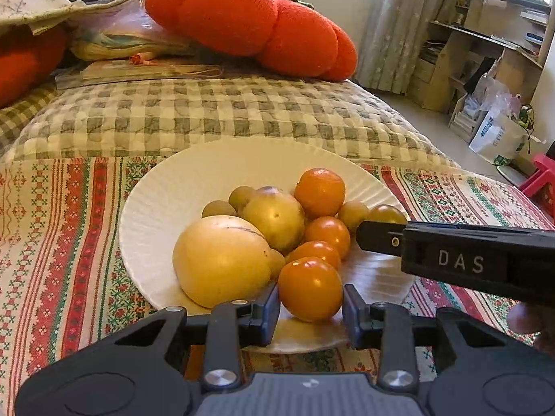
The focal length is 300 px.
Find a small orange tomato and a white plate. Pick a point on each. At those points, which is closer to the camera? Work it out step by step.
Small orange tomato: at (309, 282), depth ≈ 13.8 cm
White plate: at (174, 191), depth ≈ 22.1 cm
Depths: 13.8 < 22.1
Answer: small orange tomato
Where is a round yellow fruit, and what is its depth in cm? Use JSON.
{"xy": [221, 255], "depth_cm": 14.5}
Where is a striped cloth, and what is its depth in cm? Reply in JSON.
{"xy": [66, 291], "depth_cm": 16.5}
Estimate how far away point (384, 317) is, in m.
0.095
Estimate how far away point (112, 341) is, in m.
0.067
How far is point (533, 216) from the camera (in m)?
0.397
